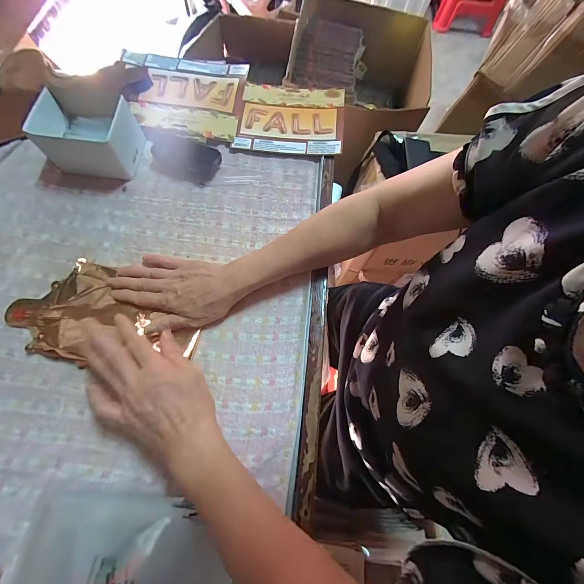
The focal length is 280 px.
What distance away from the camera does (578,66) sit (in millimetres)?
996

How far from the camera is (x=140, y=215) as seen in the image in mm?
444

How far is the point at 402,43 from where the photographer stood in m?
1.084

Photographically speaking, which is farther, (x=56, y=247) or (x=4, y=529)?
(x=56, y=247)

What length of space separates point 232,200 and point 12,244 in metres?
0.329

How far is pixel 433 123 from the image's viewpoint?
1720mm

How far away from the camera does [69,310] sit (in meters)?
0.378

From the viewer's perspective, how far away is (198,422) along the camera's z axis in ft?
0.927

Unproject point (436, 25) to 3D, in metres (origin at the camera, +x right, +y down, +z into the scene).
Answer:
(0.992, -1.827, 1.937)

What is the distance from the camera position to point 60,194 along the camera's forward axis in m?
0.448

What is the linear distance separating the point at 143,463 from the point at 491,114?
1.643 feet

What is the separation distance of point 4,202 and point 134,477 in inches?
17.75

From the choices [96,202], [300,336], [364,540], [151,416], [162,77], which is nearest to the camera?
[151,416]

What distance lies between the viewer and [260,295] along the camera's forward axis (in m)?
0.406

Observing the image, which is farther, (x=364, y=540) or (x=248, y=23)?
(x=248, y=23)

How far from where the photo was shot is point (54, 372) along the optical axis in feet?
1.188

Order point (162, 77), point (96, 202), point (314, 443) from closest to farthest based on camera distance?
point (314, 443) < point (96, 202) < point (162, 77)

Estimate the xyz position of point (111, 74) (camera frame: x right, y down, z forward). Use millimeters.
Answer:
(-307, -371, 480)

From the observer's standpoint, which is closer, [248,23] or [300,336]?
[300,336]

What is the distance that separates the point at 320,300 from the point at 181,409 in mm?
220

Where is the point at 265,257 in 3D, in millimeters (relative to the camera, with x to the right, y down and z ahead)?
(-33, -44, 357)

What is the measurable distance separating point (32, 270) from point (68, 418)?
21.9 cm

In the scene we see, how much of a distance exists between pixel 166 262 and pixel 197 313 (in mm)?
102
